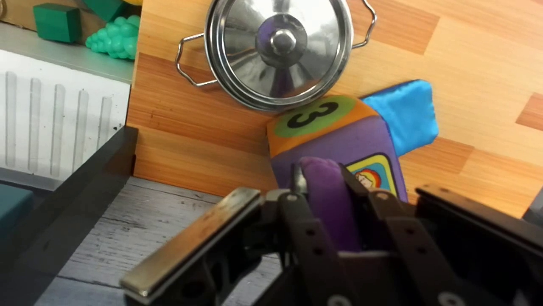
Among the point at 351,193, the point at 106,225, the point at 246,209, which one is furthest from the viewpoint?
the point at 106,225

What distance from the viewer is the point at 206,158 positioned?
290 mm

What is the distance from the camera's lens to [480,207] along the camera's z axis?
0.366 ft

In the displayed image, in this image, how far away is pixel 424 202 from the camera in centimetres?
12.8

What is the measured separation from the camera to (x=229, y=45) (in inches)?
8.64

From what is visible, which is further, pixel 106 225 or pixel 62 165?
pixel 62 165

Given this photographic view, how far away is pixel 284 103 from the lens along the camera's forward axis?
0.789 ft

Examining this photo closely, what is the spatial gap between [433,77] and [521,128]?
10.7 cm

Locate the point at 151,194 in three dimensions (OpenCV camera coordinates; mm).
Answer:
(-107, 36, 276)

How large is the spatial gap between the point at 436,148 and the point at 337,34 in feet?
0.514

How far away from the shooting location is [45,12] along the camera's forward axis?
0.303m

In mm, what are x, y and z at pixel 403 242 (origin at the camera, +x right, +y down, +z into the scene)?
(37, 25, 88)

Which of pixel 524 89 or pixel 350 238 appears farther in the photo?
pixel 524 89

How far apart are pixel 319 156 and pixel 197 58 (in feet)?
0.427

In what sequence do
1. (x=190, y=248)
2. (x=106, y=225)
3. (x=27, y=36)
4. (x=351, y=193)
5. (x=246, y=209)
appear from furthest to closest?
1. (x=27, y=36)
2. (x=106, y=225)
3. (x=351, y=193)
4. (x=246, y=209)
5. (x=190, y=248)

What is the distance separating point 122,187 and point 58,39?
0.173m

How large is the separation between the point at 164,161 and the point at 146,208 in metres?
0.050

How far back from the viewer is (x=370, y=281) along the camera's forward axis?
0.273ft

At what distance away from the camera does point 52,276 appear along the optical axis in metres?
0.173

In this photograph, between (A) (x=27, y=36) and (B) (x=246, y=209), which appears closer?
(B) (x=246, y=209)

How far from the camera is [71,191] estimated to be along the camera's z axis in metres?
0.181

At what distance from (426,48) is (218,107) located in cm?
18.5

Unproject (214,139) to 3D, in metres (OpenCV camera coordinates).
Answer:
(-0.052, -0.013, 0.283)
